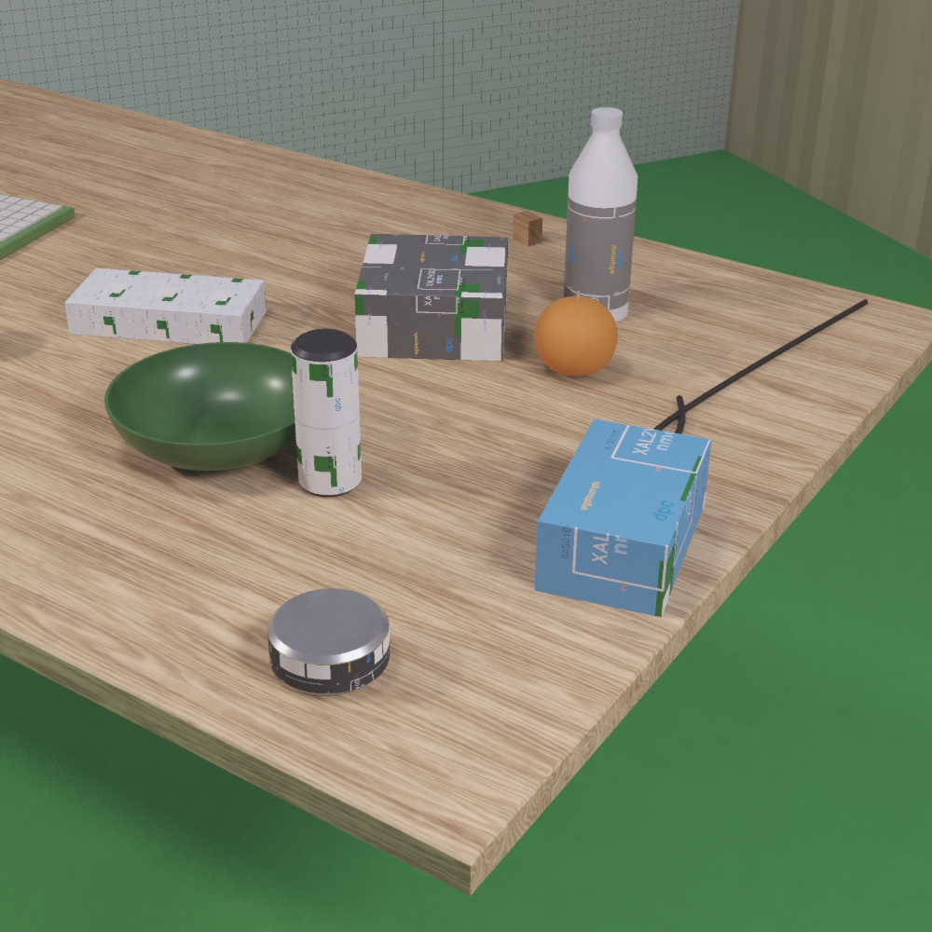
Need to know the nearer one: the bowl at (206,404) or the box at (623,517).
The box
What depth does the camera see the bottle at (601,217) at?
~145 cm
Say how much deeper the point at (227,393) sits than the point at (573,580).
~25 cm
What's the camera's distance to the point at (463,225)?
~174 cm
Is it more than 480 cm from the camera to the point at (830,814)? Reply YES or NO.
NO
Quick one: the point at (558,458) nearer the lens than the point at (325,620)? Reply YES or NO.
NO
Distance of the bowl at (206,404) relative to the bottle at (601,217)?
~43 cm
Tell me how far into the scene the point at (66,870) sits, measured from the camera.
~203 cm
